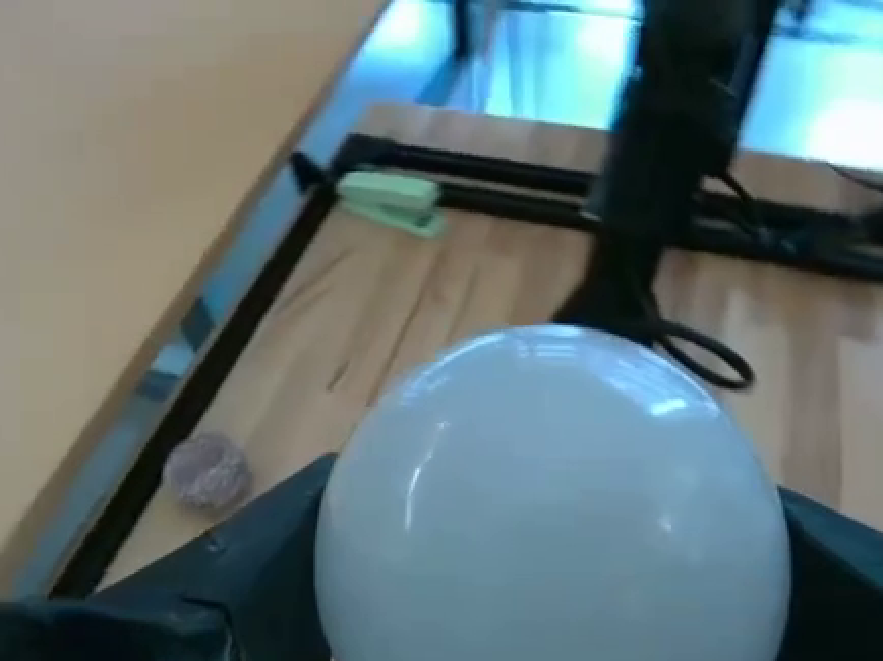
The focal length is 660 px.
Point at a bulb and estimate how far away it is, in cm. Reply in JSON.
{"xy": [554, 570], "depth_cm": 7.2}
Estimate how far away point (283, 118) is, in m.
0.640
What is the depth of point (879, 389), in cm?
50.8
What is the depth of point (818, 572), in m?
0.072
